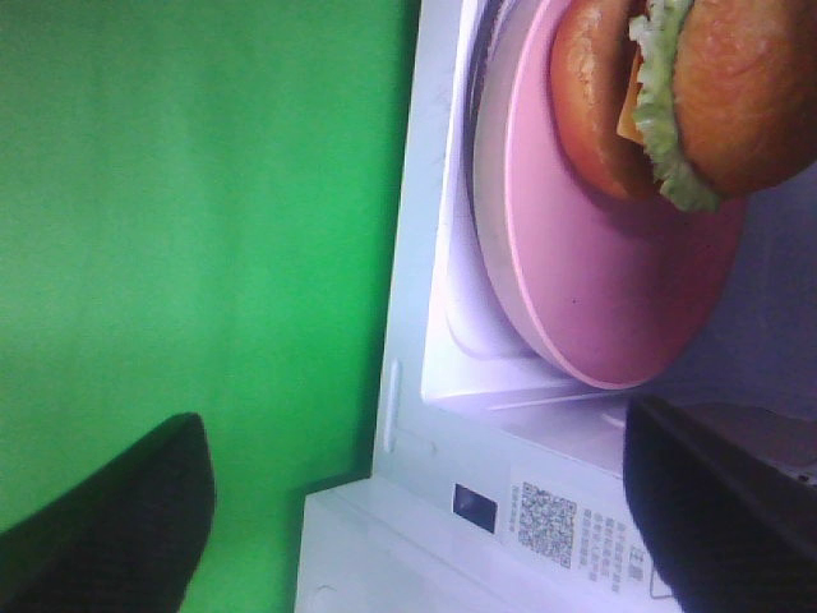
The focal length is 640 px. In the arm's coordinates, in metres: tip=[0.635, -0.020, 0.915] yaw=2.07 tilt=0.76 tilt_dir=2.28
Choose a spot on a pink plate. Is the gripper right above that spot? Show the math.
Pink plate: pixel (605, 281)
Spot straight below the gripper: (110, 302)
Error right in the picture ~ 0.224 m
Error up in the picture ~ -0.014 m (measured parallel to the ground, though from here the point appears above the landing spot)
Picture right, in the arm's axes = (cos(yaw), sin(yaw)) = (cos(2.07), sin(2.07)) = (-0.479, 0.878)
Picture up, in the arm's axes = (-sin(yaw), cos(yaw)) = (-0.878, -0.479)
Move = error right * picture right + error up * picture up = 0.224 * (-0.479, 0.878) + (-0.014) * (-0.878, -0.479) = (-0.095, 0.203) m
Target = tip + move = (0.635, -0.020) + (-0.095, 0.203) = (0.540, 0.183) m
Length of the move = sqrt((-0.095)**2 + 0.203**2) = 0.224 m
Lined up (within 0.02 m)? 0.224 >= 0.02, so no
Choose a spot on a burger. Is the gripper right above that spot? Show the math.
Burger: pixel (684, 98)
Spot straight below the gripper: (110, 302)
Error right in the picture ~ 0.173 m
Error up in the picture ~ 0.073 m
Picture right, in the arm's axes = (cos(yaw), sin(yaw)) = (cos(2.07), sin(2.07)) = (-0.479, 0.878)
Picture up, in the arm's axes = (-sin(yaw), cos(yaw)) = (-0.878, -0.479)
Move = error right * picture right + error up * picture up = 0.173 * (-0.479, 0.878) + 0.073 * (-0.878, -0.479) = (-0.147, 0.117) m
Target = tip + move = (0.635, -0.020) + (-0.147, 0.117) = (0.488, 0.097) m
Length of the move = sqrt((-0.147)**2 + 0.117**2) = 0.188 m
Lined up (within 0.02 m)? 0.188 >= 0.02, so no
